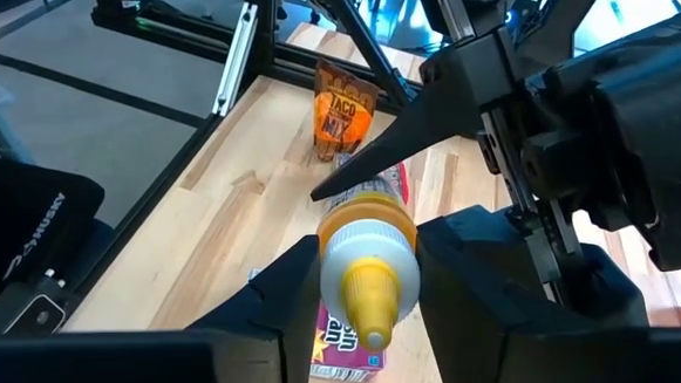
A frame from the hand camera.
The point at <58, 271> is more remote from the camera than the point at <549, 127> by 7.4 inches.
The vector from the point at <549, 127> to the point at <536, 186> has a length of 0.9 inches.
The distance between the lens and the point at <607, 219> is 5.0 inches.
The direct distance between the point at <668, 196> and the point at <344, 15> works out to 17.6 inches.
